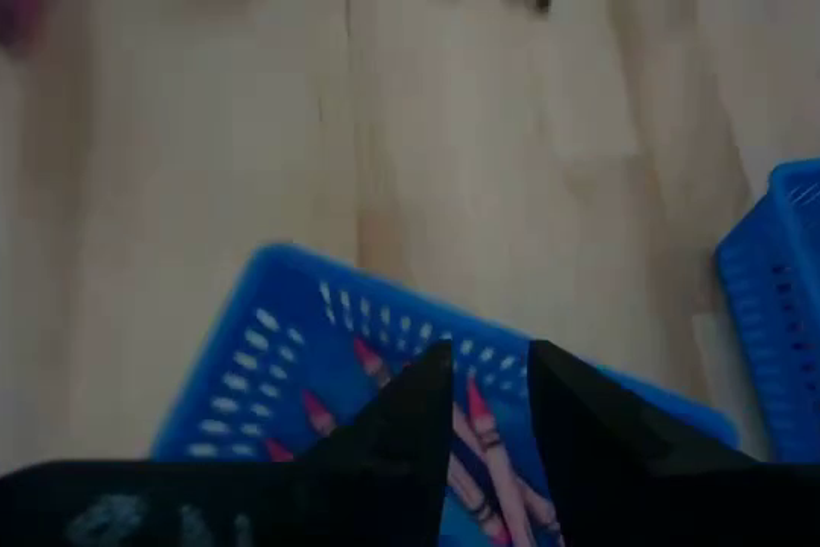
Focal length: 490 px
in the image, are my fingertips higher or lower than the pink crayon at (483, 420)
Higher
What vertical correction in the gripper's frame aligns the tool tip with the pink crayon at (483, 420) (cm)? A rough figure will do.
6 down
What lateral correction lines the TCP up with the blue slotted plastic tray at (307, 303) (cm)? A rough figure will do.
6 left
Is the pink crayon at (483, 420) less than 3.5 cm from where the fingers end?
Nope
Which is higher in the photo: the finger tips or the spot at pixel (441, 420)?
The finger tips
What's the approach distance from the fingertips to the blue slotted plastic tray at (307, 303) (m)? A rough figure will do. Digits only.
0.06
